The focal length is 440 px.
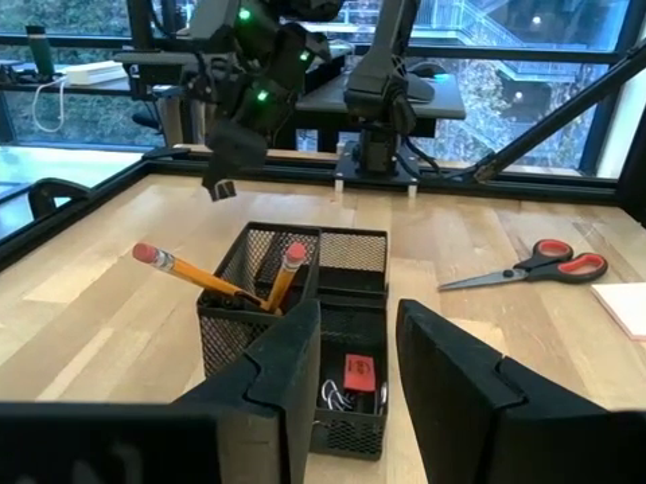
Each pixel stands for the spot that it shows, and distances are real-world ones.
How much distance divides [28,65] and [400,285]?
88.32 inches

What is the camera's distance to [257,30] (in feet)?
1.369

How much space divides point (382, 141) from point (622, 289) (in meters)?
0.358

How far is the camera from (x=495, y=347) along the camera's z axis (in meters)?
0.352

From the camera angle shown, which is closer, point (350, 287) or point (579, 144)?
point (350, 287)

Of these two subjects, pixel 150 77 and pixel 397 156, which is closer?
pixel 397 156

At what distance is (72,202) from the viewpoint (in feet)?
1.808

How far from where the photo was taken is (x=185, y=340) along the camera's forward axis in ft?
1.149

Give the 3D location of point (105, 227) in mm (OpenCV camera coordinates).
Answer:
(-262, -17, 521)

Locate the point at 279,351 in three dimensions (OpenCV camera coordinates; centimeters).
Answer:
(-0.8, 1.9, 7.5)

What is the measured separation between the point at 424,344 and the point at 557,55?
340.9 cm

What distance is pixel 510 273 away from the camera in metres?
0.443

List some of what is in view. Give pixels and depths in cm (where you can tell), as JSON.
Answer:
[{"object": "small red block", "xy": [355, 370], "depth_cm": 31.3}, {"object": "orange pencils", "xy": [202, 280]}]

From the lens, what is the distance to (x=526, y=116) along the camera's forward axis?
302.0 centimetres

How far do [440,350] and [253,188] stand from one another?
23.18 inches

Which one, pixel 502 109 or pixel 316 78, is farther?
pixel 502 109

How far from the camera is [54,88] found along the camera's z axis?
176.4cm

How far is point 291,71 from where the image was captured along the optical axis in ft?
1.517
